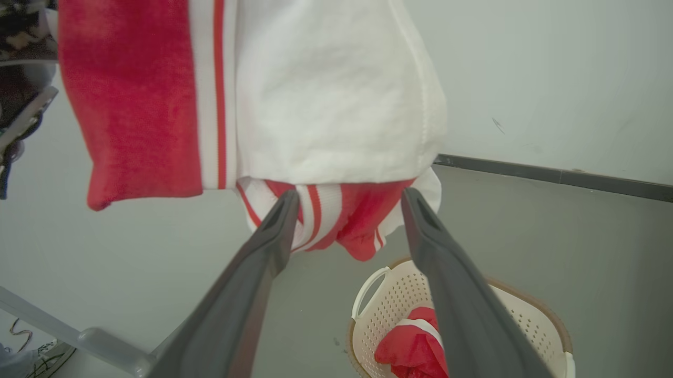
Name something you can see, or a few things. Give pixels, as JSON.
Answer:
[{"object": "basket", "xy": [389, 294]}]

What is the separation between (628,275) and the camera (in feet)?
1.35
